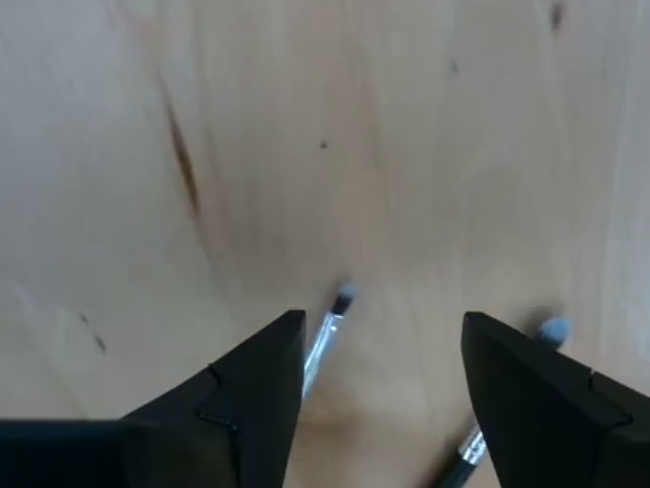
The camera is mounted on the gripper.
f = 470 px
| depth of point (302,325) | 0.098m. |
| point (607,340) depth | 0.140m. |
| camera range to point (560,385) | 0.068m. |
